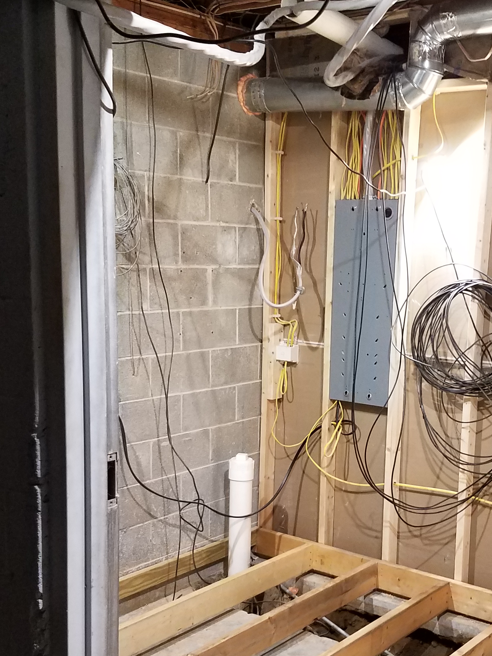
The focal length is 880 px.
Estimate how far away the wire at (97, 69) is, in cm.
170.8
